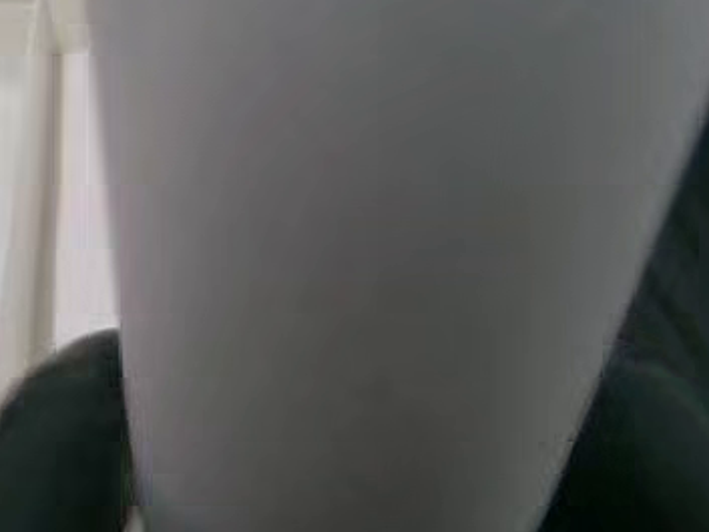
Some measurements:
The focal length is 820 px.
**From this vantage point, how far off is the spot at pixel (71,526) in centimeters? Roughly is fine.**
Looks like 6 centimeters.

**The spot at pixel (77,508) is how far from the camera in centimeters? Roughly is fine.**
Estimated at 6 centimeters.

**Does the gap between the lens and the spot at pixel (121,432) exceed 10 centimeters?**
No.

